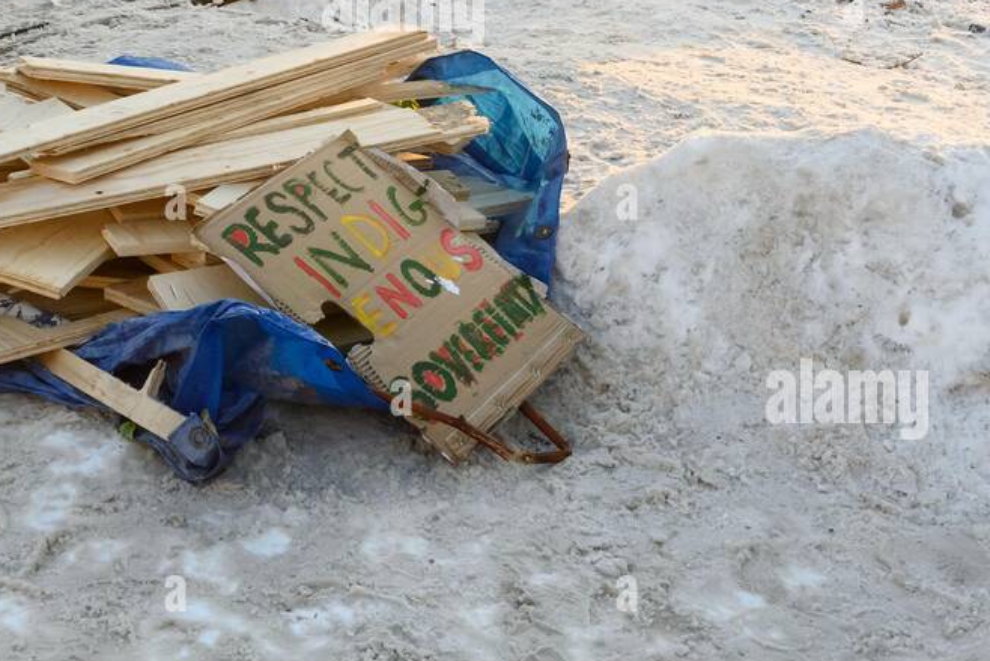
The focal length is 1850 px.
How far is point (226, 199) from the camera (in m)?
4.438
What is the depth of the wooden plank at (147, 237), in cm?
439.1
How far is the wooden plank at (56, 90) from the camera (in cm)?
516.0
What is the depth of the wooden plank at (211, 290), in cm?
428.5
